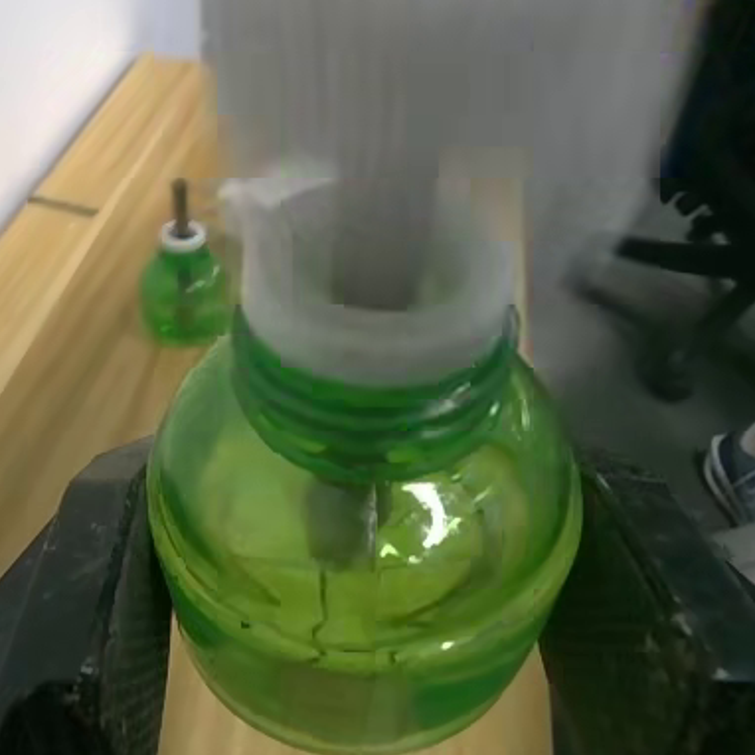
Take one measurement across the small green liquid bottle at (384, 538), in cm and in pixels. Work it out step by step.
Actual size ≈ 3.9 cm
Edge pixels: (152, 530), (575, 545)
Apparent size = √((575 − 152)² + (545 − 530)²) = 423 px
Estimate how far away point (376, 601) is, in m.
0.065
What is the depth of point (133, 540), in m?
0.071
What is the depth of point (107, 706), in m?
0.060
